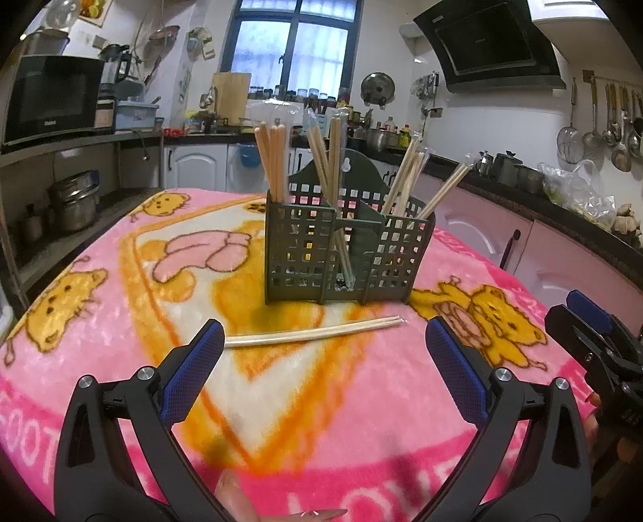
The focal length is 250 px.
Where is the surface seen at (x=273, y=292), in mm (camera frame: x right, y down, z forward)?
(-50, 39, 255)

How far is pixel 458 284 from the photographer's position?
0.35m

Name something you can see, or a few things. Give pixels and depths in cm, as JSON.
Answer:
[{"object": "pink cartoon blanket", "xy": [121, 361], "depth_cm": 14.3}, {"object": "dark green slotted holder", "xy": [346, 257], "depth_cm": 26.7}]

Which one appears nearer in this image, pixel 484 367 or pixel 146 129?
pixel 484 367

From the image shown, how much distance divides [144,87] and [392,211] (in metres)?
1.67

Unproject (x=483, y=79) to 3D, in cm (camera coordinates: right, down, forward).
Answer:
(89.6, -97.6, 88.0)

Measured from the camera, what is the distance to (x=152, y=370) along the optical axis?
6.4 centimetres

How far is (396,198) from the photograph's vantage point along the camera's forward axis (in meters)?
0.30

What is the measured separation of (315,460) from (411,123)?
2.21m

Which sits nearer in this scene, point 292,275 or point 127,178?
point 292,275

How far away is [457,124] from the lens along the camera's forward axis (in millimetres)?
1287

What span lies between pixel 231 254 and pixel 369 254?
0.20 metres

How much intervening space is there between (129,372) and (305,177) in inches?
10.60

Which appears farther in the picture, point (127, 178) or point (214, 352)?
point (127, 178)

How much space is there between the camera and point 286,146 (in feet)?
0.57

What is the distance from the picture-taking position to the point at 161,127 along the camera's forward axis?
1.20 m

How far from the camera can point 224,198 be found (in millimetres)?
612

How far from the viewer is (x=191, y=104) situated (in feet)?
5.07
